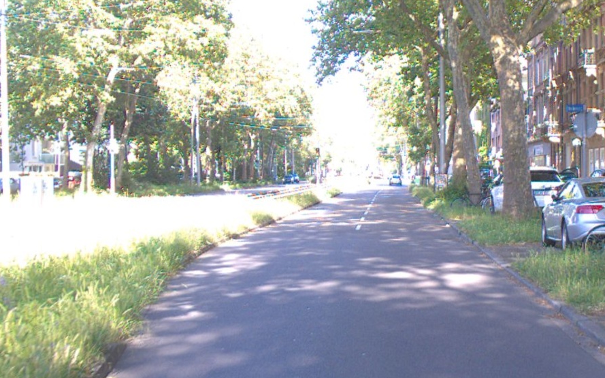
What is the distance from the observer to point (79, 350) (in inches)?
304

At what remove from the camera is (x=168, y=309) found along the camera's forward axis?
1250 cm

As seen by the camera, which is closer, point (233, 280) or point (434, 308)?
point (434, 308)

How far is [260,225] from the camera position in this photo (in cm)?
3167

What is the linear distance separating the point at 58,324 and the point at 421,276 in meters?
9.06

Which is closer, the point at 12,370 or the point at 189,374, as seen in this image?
the point at 12,370

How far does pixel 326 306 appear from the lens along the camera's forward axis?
12.6 metres

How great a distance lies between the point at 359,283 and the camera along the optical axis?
1557 centimetres

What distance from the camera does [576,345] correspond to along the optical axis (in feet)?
31.5

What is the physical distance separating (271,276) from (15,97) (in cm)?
5664

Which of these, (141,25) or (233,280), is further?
(141,25)

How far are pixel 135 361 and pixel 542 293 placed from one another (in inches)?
258

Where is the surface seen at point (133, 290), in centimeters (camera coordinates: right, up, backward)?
(-177, -102, -1189)

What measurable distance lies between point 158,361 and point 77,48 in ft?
188

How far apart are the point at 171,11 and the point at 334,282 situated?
59.7m

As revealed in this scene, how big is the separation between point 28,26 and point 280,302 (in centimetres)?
5382

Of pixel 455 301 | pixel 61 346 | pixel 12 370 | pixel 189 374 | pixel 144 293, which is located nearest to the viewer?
pixel 12 370

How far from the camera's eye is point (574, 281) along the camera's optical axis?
12.8 metres

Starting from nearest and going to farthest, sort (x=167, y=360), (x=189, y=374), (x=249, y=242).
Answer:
(x=189, y=374), (x=167, y=360), (x=249, y=242)

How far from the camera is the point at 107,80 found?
236 ft

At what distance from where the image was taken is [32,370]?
6.94 meters

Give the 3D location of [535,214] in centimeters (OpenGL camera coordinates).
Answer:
(582, -60, -2708)

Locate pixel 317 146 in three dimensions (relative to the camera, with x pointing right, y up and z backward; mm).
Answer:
(989, 2609, -70254)
